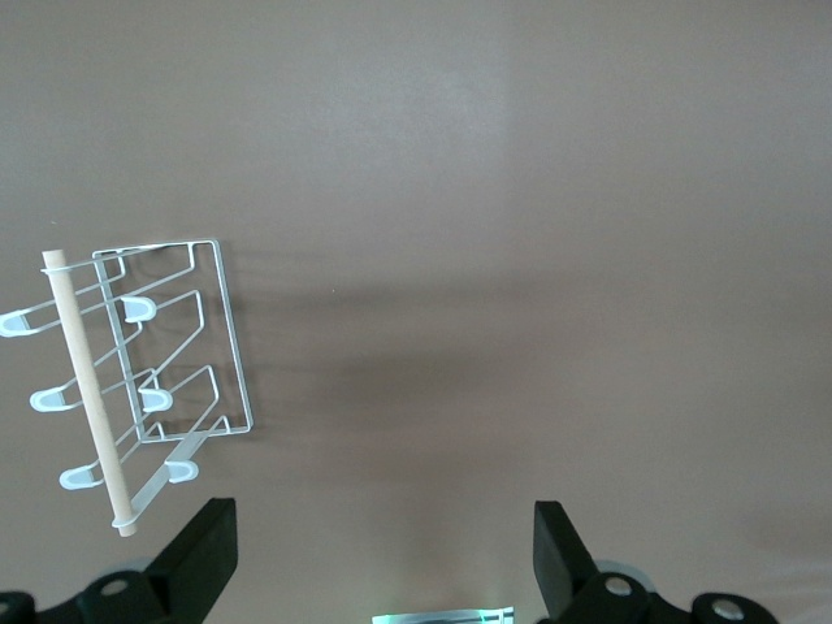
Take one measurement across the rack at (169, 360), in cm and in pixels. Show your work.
Real size: about 20.4 cm
Opposite edges: (31, 404), (240, 364)
Apparent size = sqrt((240 - 31)^2 + (404 - 364)^2) = 213 px
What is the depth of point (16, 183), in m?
0.524
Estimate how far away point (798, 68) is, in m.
0.526
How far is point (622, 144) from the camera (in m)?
0.539
